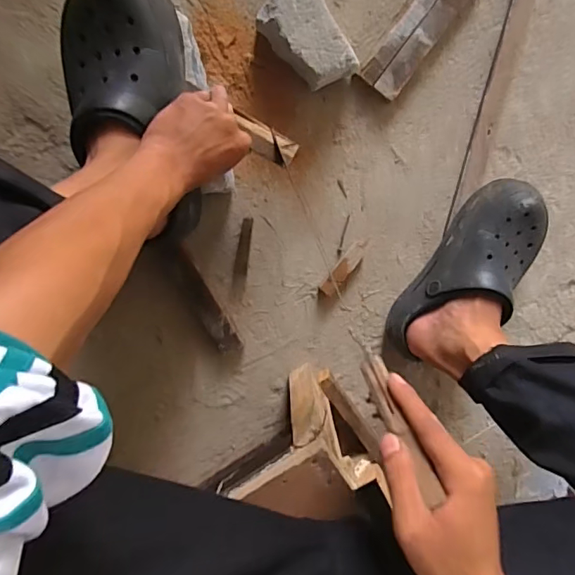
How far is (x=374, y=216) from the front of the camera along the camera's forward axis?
64.1cm

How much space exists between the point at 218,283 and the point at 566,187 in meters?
0.505

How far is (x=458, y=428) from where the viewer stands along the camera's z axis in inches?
27.91

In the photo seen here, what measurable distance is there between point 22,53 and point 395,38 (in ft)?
1.524

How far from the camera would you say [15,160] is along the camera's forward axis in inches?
24.16

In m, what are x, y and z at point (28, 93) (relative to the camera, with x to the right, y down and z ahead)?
(-0.319, -0.243, 0.606)

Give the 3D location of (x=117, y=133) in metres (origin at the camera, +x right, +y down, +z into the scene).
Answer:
(-0.153, -0.141, 0.439)

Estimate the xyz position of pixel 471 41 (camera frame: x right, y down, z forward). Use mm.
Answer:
(245, -329, 588)

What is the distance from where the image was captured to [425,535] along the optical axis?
31.6cm

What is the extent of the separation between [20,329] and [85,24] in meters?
0.354

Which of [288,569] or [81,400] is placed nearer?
[81,400]

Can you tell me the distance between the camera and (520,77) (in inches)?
23.23

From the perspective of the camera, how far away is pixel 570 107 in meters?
0.604

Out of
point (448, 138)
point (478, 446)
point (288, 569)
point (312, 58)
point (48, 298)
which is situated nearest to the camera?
point (48, 298)

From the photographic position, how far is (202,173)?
455 mm

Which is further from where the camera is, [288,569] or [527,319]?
[527,319]

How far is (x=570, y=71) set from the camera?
596mm

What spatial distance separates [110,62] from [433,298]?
0.441 metres

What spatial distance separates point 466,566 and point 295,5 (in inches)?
21.68

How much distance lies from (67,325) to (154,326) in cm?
43.8

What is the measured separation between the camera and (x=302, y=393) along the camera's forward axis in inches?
23.73

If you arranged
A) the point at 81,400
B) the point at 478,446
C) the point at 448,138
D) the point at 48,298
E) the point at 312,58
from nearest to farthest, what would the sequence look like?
the point at 81,400 → the point at 48,298 → the point at 312,58 → the point at 448,138 → the point at 478,446

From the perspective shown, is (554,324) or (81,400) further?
(554,324)
